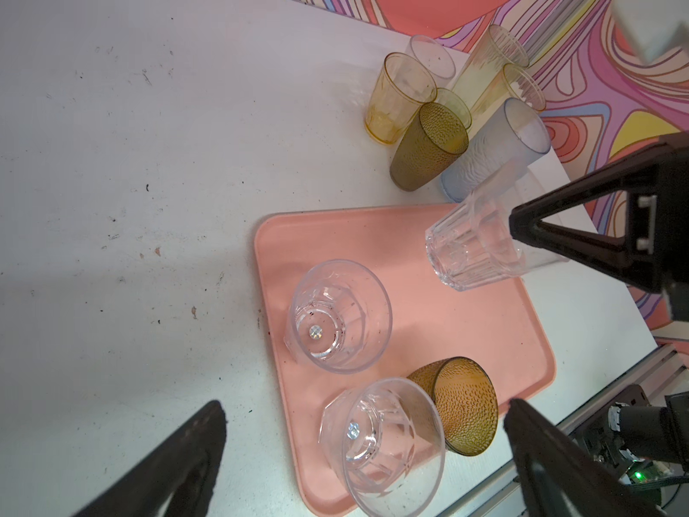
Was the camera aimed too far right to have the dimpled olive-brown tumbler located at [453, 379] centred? no
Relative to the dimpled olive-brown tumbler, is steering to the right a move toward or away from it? toward
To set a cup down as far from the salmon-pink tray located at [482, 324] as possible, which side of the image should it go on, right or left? left
